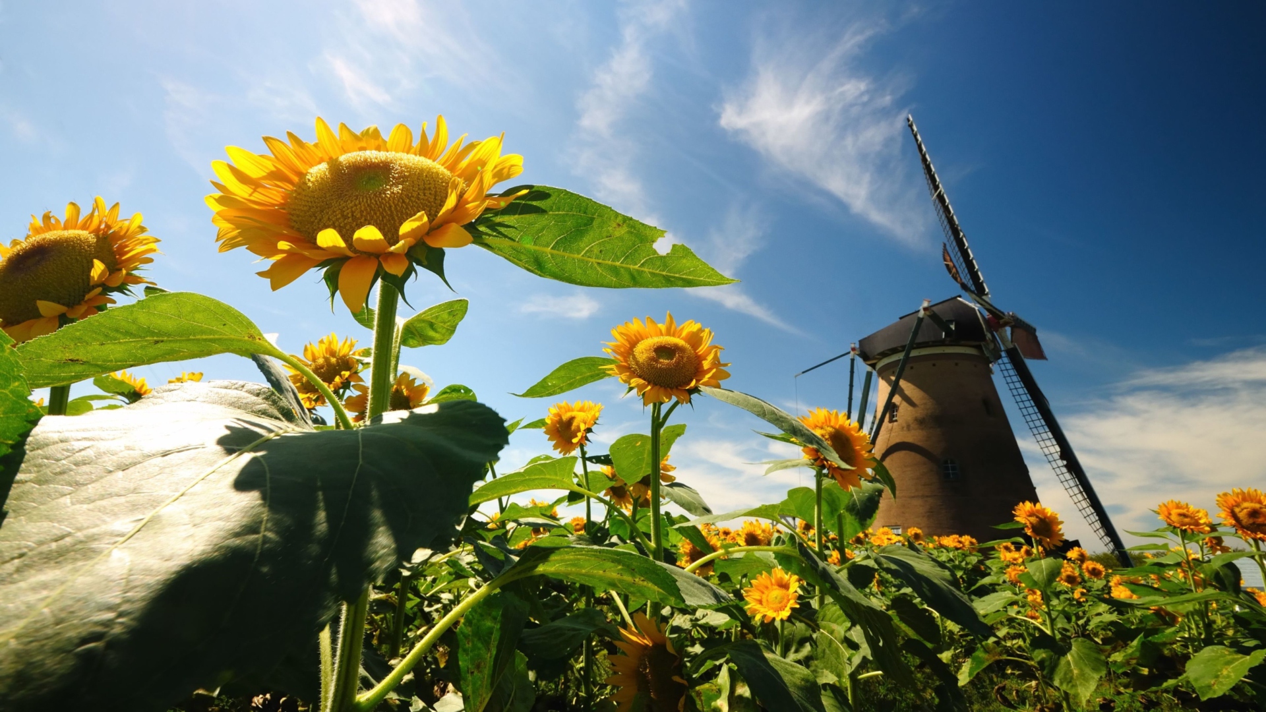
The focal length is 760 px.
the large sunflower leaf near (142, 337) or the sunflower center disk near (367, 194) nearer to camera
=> In the depth comparison of the large sunflower leaf near (142, 337) and the sunflower center disk near (367, 194), the closer one is the large sunflower leaf.
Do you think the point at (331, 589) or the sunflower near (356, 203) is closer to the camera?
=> Of the two, the point at (331, 589) and the sunflower near (356, 203), the one nearest the camera is the point at (331, 589).
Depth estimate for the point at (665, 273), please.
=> Seen from the camera, the point at (665, 273) lies at a depth of 60.0 cm.
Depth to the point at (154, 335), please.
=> The range from the camera to the point at (154, 335) is 51.9 cm.
